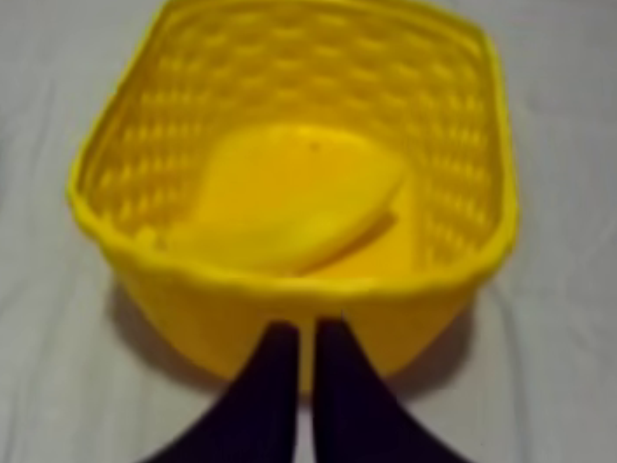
The yellow basket at 425,290: more than 56 centimeters from the lens or not? Yes or no? Answer: no
Hey, which is nearer the camera, the spot at 373,322 or the banana at 285,198? Use a full sentence. Answer: Comparing the spot at 373,322 with the banana at 285,198, the nearer to the camera is the spot at 373,322.
Checking: how far is the spot at 346,240 from my camera right now in centimetres? A rough figure will do. Use a full sentence. Answer: In camera coordinates, the spot at 346,240 has a depth of 37 centimeters.
camera to the spot at 364,123 distance pls
Answer in centimetres. A rough figure will do. Use a full sentence. Answer: The camera sees the spot at 364,123 at a depth of 42 centimeters.
What's the range from the camera to the spot at 243,311 in centimetres? A rough figure will do. Use a full sentence. Answer: The z-distance from the camera to the spot at 243,311 is 24 centimeters.
distance camera the spot at 299,224
Answer in centimetres. A rough figure will do. Use a full sentence. Answer: In camera coordinates, the spot at 299,224 has a depth of 38 centimeters.
Camera-to-spot at 612,184 range in centimetres? A rough figure will do. Use a full sentence. Answer: Seen from the camera, the spot at 612,184 lies at a depth of 42 centimeters.
Report the point-to-point distance between the yellow basket at 425,290 and the banana at 285,198. Answer in centimetres. A rough figure will do. Use a full sentence. Answer: In the real scene, the yellow basket at 425,290 and the banana at 285,198 are separated by 17 centimeters, point to point.
